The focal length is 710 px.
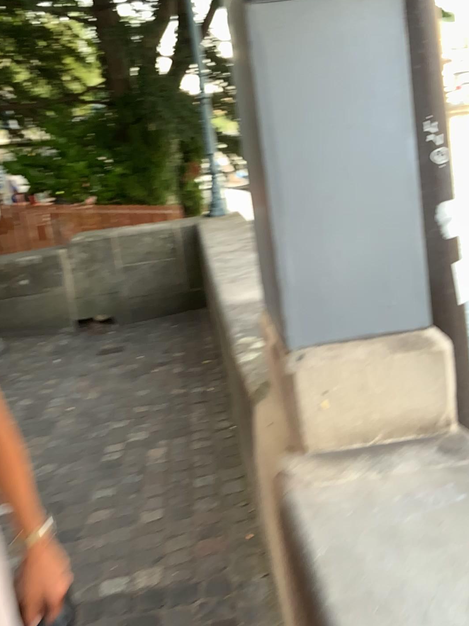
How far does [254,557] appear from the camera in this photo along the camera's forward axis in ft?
7.80

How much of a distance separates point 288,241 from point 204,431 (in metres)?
2.18

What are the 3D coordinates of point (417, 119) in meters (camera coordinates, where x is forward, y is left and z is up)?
(1.56, -0.40, 0.43)

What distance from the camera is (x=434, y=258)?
68.4 inches

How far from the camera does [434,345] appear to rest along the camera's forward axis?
1.51 m

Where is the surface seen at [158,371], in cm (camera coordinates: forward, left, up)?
(456, 49, -37)

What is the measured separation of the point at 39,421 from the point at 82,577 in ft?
5.54

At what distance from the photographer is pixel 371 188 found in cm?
144

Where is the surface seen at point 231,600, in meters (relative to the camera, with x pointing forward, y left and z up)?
(2.20, 0.01, -0.86)

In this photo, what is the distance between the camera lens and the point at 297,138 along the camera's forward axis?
1401 mm

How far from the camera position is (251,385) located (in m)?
2.08

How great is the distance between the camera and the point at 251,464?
2181 millimetres

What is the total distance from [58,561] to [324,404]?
0.62 meters

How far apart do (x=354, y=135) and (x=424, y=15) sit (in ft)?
1.30

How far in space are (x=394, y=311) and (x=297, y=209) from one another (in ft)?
0.99

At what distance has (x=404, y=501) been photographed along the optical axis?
1308 millimetres

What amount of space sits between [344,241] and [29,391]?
3.52m

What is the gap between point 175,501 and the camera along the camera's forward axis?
2.84 m
